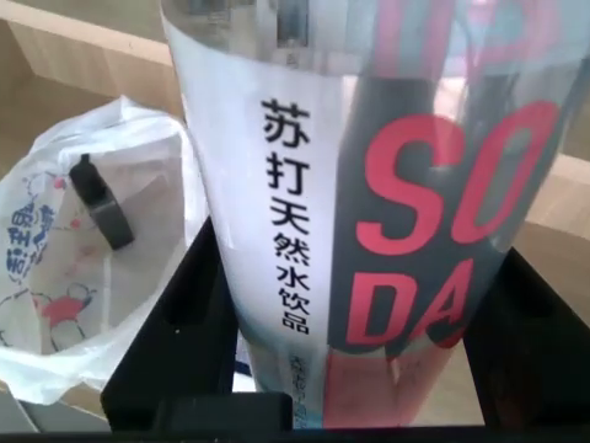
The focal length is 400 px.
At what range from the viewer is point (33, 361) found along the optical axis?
36.8 cm

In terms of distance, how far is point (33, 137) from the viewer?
0.626 meters

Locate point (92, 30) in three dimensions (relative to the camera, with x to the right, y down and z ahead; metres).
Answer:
(-0.212, -0.201, 0.422)

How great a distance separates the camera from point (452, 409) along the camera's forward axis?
0.470 metres

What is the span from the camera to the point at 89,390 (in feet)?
1.470

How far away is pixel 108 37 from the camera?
42.1 cm

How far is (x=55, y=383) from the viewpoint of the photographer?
372 millimetres

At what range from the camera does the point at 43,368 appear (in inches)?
14.44

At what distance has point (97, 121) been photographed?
499 millimetres

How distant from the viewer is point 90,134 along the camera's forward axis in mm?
480
